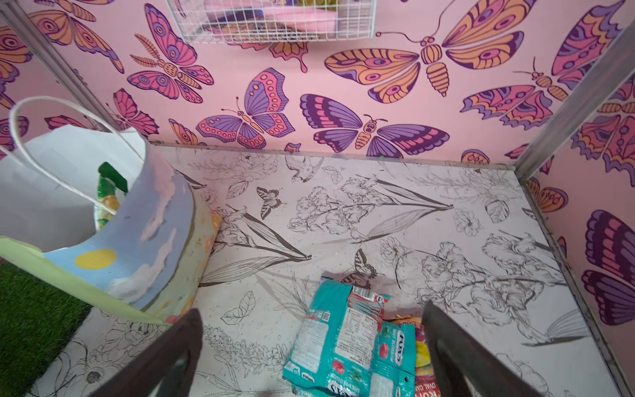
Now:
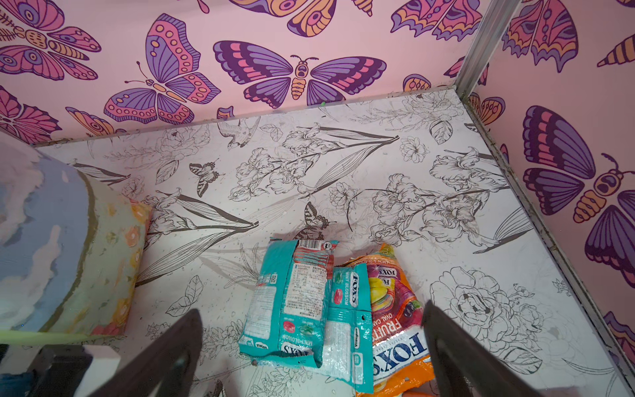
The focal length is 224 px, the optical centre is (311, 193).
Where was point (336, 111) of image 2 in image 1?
[394, 168]
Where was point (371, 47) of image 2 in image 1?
[438, 120]
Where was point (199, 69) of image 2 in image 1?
[283, 111]
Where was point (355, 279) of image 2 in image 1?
[401, 338]
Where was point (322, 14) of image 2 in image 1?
[401, 88]
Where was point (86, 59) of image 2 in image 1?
[200, 88]
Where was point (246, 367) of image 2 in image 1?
[285, 392]
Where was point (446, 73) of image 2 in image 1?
[507, 155]
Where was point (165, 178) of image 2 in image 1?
[235, 195]
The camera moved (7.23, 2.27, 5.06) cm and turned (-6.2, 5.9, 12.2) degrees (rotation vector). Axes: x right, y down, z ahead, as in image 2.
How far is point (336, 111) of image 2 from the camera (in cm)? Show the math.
In image 1: (394, 168)
Lens distortion: small
Without the rotation = (394, 168) rotated by (6.2, -5.9, -12.2) degrees = (361, 130)
Disparity in x = 361 − 336 = 25 px
Pixels from centre = 361 − 311 = 50 px
Depth = (focal length × move right − pixels from centre × move ahead) ÷ disparity = (224 × 7.23 − 50 × 5.06) ÷ 25 = (1619.52 − 253) ÷ 25 = 1366.52 ÷ 25 = 54.7 cm
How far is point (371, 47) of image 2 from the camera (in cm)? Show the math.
In image 1: (438, 120)
Lens distortion: small, but non-square pixels can throw off triangulation
Estimated depth ≈ 48.9 cm
